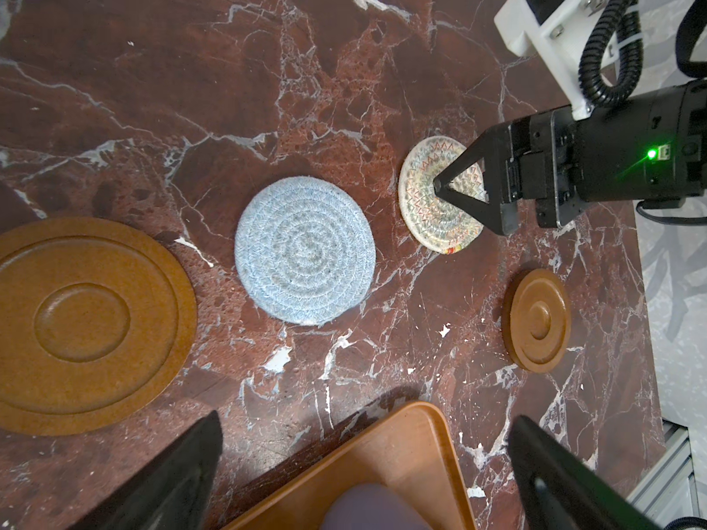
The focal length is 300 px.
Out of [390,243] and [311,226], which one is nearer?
[311,226]

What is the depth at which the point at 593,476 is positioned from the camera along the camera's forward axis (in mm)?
66

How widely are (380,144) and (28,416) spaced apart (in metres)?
0.275

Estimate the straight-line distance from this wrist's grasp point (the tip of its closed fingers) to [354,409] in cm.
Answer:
16.2

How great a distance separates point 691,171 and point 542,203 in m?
0.065

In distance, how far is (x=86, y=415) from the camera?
0.549 ft

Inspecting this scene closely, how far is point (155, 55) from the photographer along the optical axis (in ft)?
0.640

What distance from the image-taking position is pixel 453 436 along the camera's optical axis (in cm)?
28.5

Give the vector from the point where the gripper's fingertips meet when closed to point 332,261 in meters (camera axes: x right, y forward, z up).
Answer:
(-0.019, 0.139, 0.053)

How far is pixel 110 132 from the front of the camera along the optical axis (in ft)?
0.605

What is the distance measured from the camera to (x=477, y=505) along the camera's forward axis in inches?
11.63

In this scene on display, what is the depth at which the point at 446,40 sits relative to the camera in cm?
29.7

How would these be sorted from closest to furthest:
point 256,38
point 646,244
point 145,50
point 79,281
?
point 79,281
point 145,50
point 256,38
point 646,244

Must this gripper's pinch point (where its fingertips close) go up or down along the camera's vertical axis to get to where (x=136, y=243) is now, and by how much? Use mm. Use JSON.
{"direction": "up", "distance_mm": 62}

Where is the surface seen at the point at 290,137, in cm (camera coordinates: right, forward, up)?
(-4.7, 22.9, 9.1)

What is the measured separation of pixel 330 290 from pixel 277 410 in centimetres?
9.0

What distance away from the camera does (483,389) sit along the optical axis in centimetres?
30.3

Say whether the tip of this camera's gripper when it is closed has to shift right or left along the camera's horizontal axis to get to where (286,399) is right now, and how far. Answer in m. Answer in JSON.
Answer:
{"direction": "left", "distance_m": 0.052}

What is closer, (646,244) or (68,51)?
(68,51)

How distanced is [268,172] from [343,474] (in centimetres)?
22.4

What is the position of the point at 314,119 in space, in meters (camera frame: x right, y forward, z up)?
(-0.030, 0.237, 0.108)

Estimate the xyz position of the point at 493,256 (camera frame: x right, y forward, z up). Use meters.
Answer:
(0.151, 0.315, 0.009)

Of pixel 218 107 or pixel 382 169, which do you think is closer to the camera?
pixel 218 107

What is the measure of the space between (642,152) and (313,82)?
0.220m

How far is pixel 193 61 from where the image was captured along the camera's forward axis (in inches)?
8.02

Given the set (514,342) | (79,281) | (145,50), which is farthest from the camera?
(514,342)

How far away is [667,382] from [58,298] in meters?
0.812
